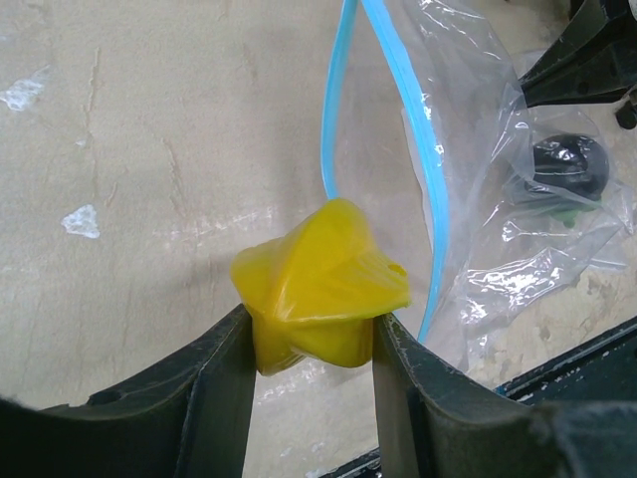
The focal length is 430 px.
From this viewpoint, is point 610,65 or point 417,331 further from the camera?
point 417,331

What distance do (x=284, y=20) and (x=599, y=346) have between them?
390 mm

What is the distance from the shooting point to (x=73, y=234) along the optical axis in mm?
224

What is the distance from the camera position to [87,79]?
0.765 ft

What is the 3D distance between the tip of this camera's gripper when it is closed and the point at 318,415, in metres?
0.148

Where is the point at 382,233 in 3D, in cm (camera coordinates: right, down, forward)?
(4.5, -0.4, 30.0)

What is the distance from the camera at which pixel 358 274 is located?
0.133 m

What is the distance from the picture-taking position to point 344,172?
293mm

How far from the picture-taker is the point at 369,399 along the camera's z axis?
0.285 metres

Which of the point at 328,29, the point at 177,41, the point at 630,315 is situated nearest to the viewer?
the point at 177,41

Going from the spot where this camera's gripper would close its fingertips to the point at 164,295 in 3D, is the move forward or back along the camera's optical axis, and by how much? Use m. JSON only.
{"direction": "forward", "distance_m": 0.091}

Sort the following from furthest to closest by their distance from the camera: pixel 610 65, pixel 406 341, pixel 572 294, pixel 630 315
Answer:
pixel 630 315
pixel 572 294
pixel 610 65
pixel 406 341

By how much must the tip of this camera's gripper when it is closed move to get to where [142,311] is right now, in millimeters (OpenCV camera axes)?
(-94, 14, 86)

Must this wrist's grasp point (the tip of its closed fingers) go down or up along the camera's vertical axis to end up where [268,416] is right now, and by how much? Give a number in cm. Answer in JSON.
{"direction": "down", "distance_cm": 8.1}

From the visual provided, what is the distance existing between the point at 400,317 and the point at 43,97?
247 mm

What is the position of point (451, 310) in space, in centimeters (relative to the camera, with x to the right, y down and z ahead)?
(9.9, 5.3, 31.6)

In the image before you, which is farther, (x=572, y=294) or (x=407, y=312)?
(x=572, y=294)

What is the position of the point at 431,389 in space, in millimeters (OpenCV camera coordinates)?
(20, 27, 76)

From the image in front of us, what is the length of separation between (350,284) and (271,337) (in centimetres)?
2.8

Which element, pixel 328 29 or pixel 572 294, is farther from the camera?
pixel 572 294

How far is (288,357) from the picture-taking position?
132 millimetres

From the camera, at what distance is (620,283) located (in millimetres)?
411

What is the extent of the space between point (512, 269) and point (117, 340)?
28.1 cm

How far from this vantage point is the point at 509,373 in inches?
13.35

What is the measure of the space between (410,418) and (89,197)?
21.0 centimetres

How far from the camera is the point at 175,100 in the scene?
0.251 meters

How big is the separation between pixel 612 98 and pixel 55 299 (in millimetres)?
364
